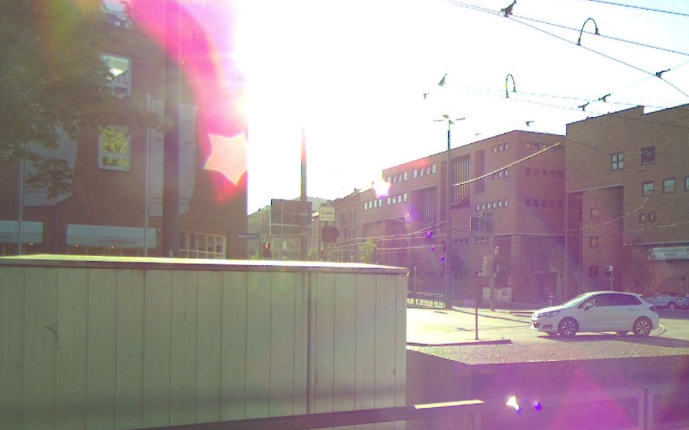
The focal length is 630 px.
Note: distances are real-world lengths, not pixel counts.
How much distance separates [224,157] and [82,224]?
604cm

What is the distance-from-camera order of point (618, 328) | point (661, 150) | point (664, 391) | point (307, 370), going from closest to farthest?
point (664, 391) → point (307, 370) → point (618, 328) → point (661, 150)

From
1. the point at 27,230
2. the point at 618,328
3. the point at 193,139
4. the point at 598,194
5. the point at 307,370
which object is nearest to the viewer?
the point at 307,370

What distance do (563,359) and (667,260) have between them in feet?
186

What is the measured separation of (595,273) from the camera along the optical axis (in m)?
69.5

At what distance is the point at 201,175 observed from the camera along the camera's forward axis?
93.7ft

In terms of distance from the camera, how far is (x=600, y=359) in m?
12.3

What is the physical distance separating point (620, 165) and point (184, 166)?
5713 centimetres

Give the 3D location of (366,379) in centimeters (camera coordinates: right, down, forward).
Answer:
(35, 253, 1004)

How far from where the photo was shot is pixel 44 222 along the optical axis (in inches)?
1042

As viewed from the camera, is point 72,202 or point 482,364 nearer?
point 482,364

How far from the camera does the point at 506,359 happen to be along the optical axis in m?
12.4

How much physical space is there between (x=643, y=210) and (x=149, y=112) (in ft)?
202

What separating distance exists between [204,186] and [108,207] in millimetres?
3745

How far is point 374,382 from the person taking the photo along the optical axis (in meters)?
9.76

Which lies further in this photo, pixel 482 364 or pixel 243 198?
pixel 243 198

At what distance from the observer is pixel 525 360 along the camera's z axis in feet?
39.9

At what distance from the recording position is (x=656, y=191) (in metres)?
63.2

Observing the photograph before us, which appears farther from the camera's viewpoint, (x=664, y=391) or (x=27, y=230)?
(x=27, y=230)

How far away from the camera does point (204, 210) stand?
28.5 m

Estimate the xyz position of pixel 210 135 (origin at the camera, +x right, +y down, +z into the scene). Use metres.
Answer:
(-5.53, -3.20, 28.84)

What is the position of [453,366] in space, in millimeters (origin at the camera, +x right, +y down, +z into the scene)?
(2026, 2729, 11479)

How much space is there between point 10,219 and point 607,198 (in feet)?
200
